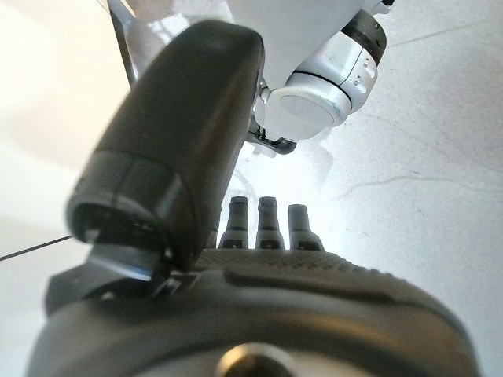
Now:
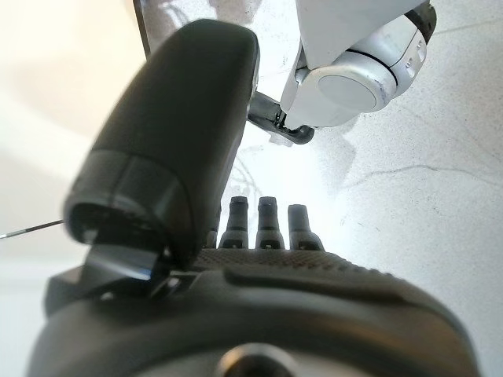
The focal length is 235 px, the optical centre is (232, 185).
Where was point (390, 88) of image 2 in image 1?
[343, 105]
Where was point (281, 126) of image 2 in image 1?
[263, 137]
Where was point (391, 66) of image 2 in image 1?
[341, 84]
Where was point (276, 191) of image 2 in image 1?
hidden
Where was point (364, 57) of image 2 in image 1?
[313, 78]
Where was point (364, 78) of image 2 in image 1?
[317, 97]
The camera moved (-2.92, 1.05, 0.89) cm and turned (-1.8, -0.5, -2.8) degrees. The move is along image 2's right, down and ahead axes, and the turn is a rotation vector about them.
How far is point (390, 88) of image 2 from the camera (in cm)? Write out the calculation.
Same point in image 1: (343, 105)
Lens distortion: small
Without the rotation = (343, 105) rotated by (1.8, 0.5, 2.8) degrees = (351, 102)
Parallax in x = 351 - 390 = -39 px
Pixels from centre = 351 - 232 = 119 px
Depth = (focal length * move right - pixels from centre * move ahead) / parallax = (235 * (-2.92) - 119 * 0.89) / (-39) = (-686.2 - 105.91) / (-39) = -792.11 / (-39) = 20.3 cm
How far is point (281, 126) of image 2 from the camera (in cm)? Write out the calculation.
Same point in image 1: (263, 137)
Lens distortion: small
Without the rotation = (263, 137) rotated by (1.8, 0.5, 2.8) degrees = (268, 131)
Parallax in x = 268 - 281 = -13 px
Pixels from centre = 268 - 232 = 36 px
Depth = (focal length * move right - pixels from centre * move ahead) / parallax = (235 * (-2.92) - 36 * 0.89) / (-13) = (-686.2 - 32.04) / (-13) = -718.24 / (-13) = 55.2 cm
